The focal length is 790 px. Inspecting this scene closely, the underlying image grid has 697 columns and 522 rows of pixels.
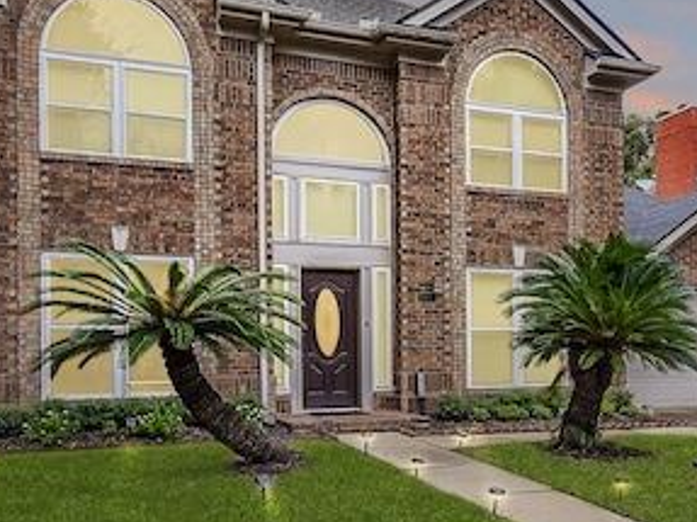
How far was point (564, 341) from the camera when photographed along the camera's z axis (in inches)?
349

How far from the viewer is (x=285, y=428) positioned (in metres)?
10.7

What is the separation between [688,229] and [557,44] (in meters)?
4.33

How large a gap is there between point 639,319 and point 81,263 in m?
7.22

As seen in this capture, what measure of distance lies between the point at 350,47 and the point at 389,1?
2869 mm

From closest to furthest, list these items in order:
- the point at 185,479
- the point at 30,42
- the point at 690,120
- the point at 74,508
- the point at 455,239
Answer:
the point at 74,508 → the point at 185,479 → the point at 30,42 → the point at 455,239 → the point at 690,120

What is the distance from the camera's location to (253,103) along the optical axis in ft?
39.1

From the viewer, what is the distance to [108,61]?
1124cm

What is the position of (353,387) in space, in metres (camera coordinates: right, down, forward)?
(0.08, 2.02, 12.49)

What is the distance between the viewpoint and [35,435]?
948cm

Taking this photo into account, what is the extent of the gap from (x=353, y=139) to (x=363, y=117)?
15.7 inches

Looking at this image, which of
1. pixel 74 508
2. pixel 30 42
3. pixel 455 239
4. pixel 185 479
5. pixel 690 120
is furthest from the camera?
pixel 690 120

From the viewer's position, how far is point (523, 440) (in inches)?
397

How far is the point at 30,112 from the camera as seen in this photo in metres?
10.7

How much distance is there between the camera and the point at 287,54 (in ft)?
40.5

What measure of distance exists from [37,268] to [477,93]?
7.40m

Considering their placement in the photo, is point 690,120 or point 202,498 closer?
point 202,498

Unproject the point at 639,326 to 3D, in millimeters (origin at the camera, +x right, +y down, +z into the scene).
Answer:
(3168, 723, 8538)

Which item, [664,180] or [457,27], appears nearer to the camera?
[457,27]

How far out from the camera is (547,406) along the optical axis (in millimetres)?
11298

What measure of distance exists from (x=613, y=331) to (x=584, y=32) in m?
7.16

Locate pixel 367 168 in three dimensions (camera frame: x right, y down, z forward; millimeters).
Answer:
(317, -1453, 12766)

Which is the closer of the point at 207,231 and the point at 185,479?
the point at 185,479
